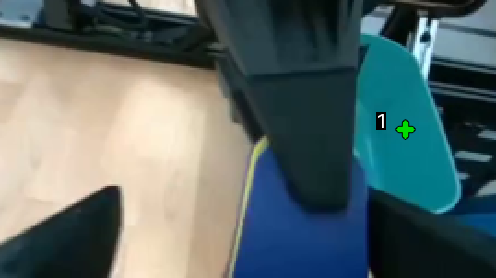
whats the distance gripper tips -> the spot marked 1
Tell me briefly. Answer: 29.2 cm, roughly.
